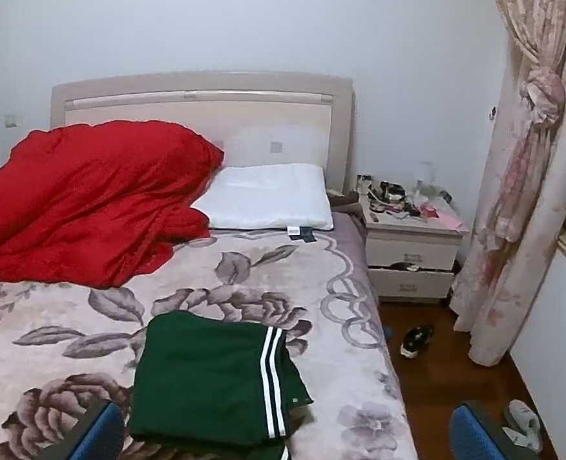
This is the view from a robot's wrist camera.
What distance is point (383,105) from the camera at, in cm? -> 167.2 cm
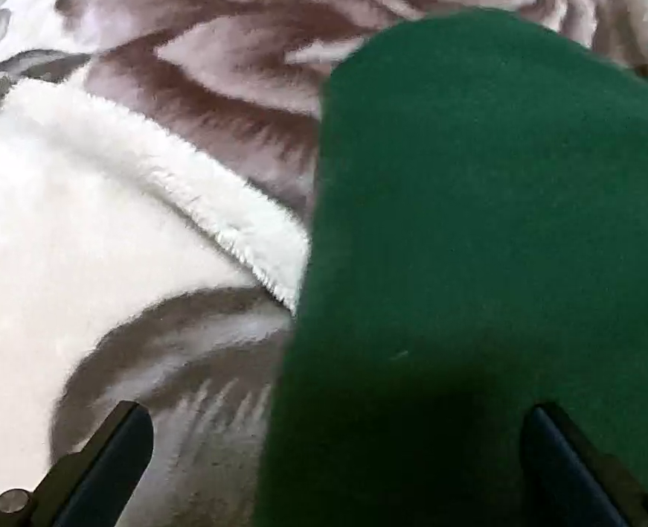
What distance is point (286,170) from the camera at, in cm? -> 24.6 cm
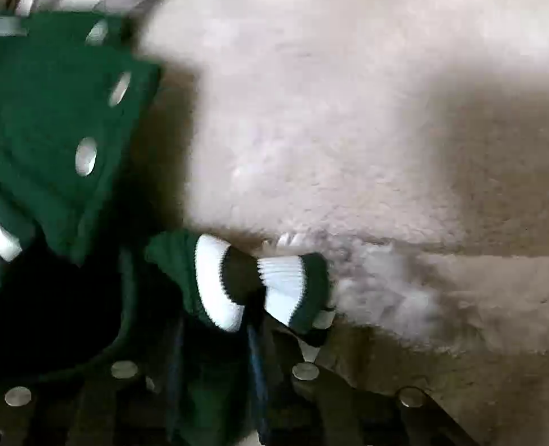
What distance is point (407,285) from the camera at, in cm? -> 9.6 cm
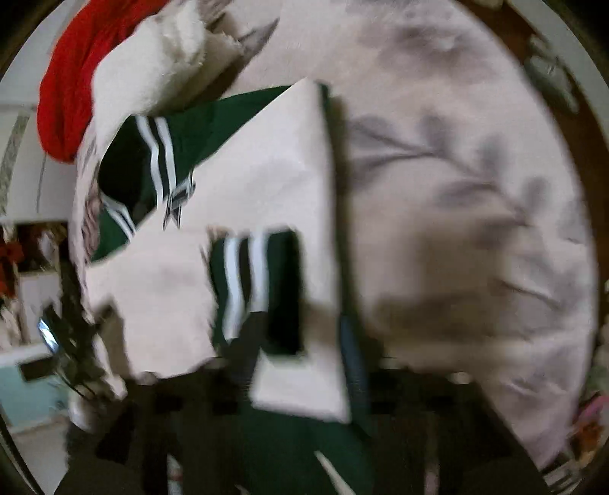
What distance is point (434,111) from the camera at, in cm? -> 12.6 cm
